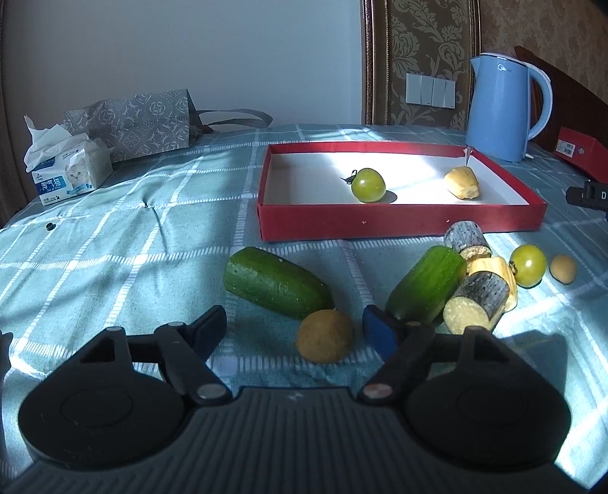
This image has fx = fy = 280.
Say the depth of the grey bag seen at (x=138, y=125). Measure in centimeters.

That's 45.5 centimeters.

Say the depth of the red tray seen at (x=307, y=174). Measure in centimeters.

That's 35.1 centimeters.

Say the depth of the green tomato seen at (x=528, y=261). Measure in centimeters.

That's 16.5 centimeters.

